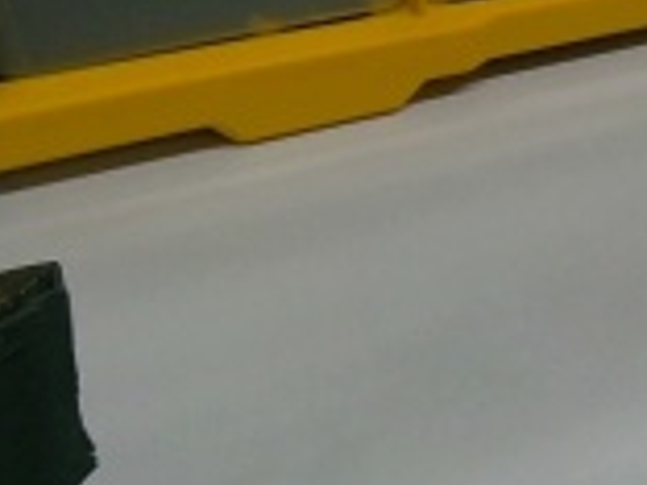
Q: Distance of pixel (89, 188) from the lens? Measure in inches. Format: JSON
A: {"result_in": 9.4}
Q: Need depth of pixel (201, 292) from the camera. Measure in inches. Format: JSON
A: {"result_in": 8.1}
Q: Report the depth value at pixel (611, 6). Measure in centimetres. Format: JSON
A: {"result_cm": 28.1}
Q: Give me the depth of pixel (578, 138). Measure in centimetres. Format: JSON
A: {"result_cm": 25.4}
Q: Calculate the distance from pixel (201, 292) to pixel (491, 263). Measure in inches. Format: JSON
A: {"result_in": 2.7}
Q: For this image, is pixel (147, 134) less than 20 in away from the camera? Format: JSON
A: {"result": true}
